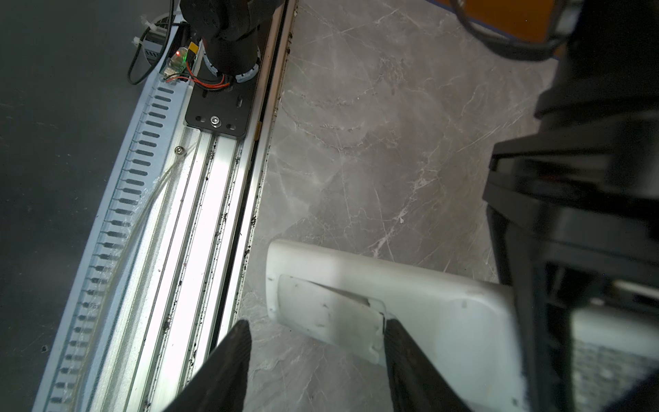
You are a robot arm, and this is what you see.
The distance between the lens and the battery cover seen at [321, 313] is 117 millimetres.
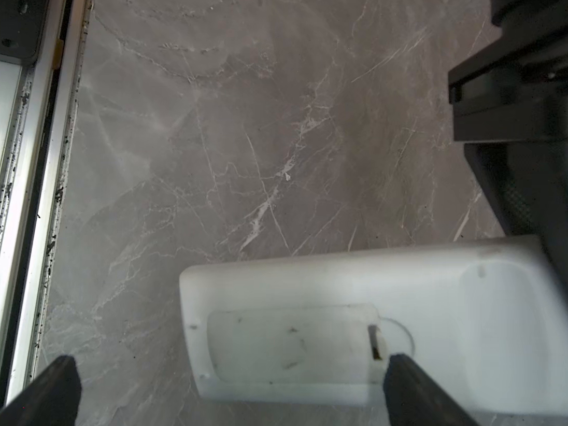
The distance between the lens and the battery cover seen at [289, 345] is 126 millimetres.
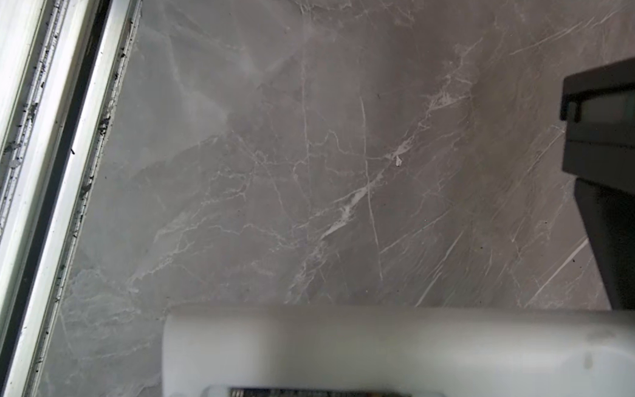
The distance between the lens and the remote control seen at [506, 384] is 77 millimetres.
